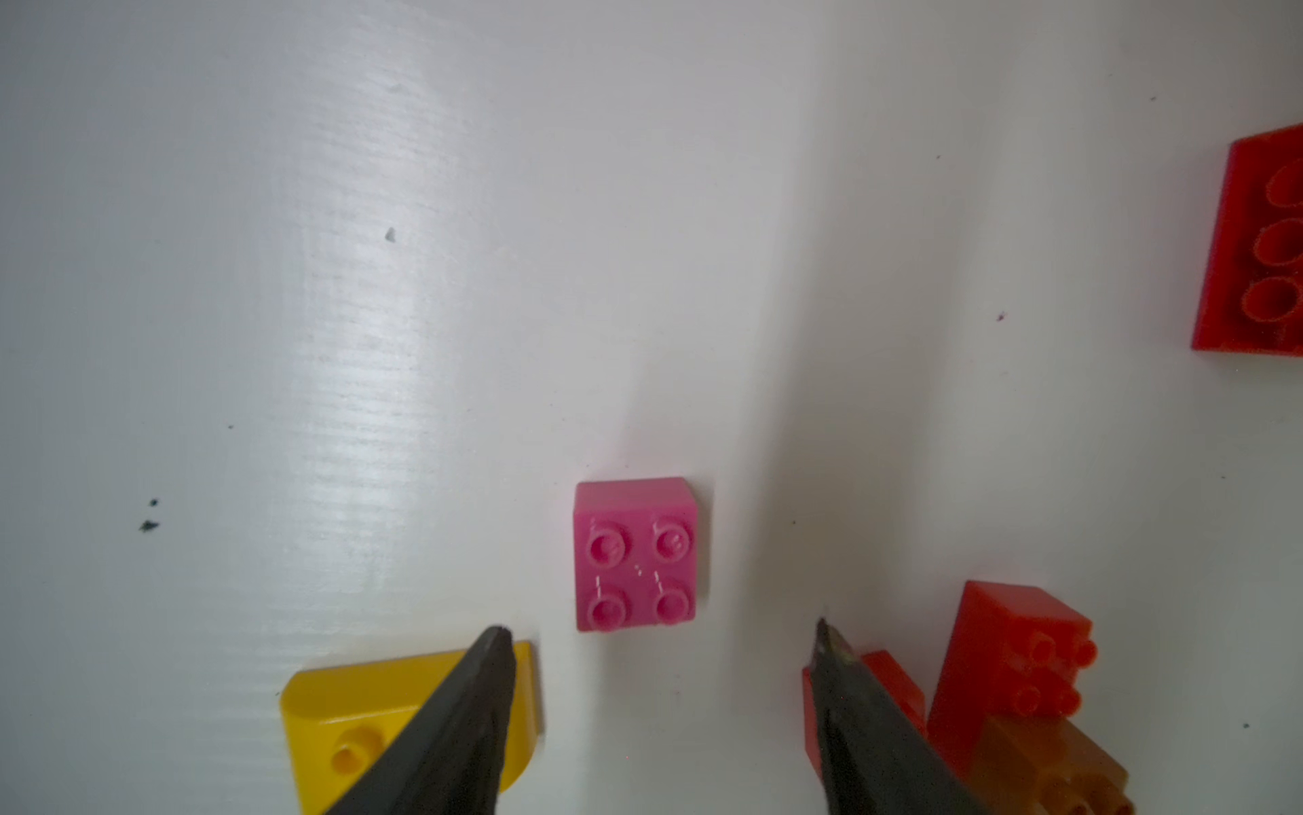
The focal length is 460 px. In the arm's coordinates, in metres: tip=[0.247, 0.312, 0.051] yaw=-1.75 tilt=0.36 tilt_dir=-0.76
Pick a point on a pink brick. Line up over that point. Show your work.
Pink brick: pixel (635, 555)
Where the gripper would land: (643, 608)
Gap right in the picture ~ -0.002 m
Gap up in the picture ~ 0.013 m
Picture right, in the arm's axes = (cos(yaw), sin(yaw)) = (cos(-1.75), sin(-1.75)) = (-0.178, -0.984)
Picture up, in the arm's axes = (-sin(yaw), cos(yaw)) = (0.984, -0.178)
Move = gap right * picture right + gap up * picture up = -0.002 * (-0.178, -0.984) + 0.013 * (0.984, -0.178) = (0.013, 0.000) m
Goal = tip + move = (0.247, 0.312) + (0.013, 0.000) = (0.260, 0.312) m
Length of the move = sqrt(0.013**2 + 0.000**2) = 0.013 m
Already lined up (within 0.02 m)? 0.013 < 0.02, so yes
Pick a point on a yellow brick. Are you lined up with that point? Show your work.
Yellow brick: pixel (337, 720)
Where the gripper would land: (643, 608)
Gap right in the picture ~ -0.074 m
Gap up in the picture ~ -0.025 m
Picture right, in the arm's axes = (cos(yaw), sin(yaw)) = (cos(-1.75), sin(-1.75)) = (-0.178, -0.984)
Picture up, in the arm's axes = (-sin(yaw), cos(yaw)) = (0.984, -0.178)
Move = gap right * picture right + gap up * picture up = -0.074 * (-0.178, -0.984) + (-0.025) * (0.984, -0.178) = (-0.011, 0.077) m
Goal = tip + move = (0.247, 0.312) + (-0.011, 0.077) = (0.236, 0.389) m
Length of the move = sqrt((-0.011)**2 + 0.077**2) = 0.078 m
Lined up (within 0.02 m)? 0.078 >= 0.02, so no
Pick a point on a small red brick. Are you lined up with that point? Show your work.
Small red brick: pixel (1016, 657)
Where the gripper would land: (643, 608)
Gap right in the picture ~ 0.116 m
Gap up in the picture ~ -0.029 m
Picture right, in the arm's axes = (cos(yaw), sin(yaw)) = (cos(-1.75), sin(-1.75)) = (-0.178, -0.984)
Picture up, in the arm's axes = (-sin(yaw), cos(yaw)) = (0.984, -0.178)
Move = gap right * picture right + gap up * picture up = 0.116 * (-0.178, -0.984) + (-0.029) * (0.984, -0.178) = (-0.049, -0.109) m
Goal = tip + move = (0.247, 0.312) + (-0.049, -0.109) = (0.198, 0.203) m
Length of the move = sqrt((-0.049)**2 + (-0.109)**2) = 0.120 m
Lined up (within 0.02 m)? 0.120 >= 0.02, so no
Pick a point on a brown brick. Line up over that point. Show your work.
Brown brick: pixel (1043, 769)
Where the gripper would land: (643, 608)
Gap right in the picture ~ 0.111 m
Gap up in the picture ~ -0.049 m
Picture right, in the arm's axes = (cos(yaw), sin(yaw)) = (cos(-1.75), sin(-1.75)) = (-0.178, -0.984)
Picture up, in the arm's axes = (-sin(yaw), cos(yaw)) = (0.984, -0.178)
Move = gap right * picture right + gap up * picture up = 0.111 * (-0.178, -0.984) + (-0.049) * (0.984, -0.178) = (-0.068, -0.101) m
Goal = tip + move = (0.247, 0.312) + (-0.068, -0.101) = (0.179, 0.211) m
Length of the move = sqrt((-0.068)**2 + (-0.101)**2) = 0.122 m
Already lined up (within 0.02 m)? 0.122 >= 0.02, so no
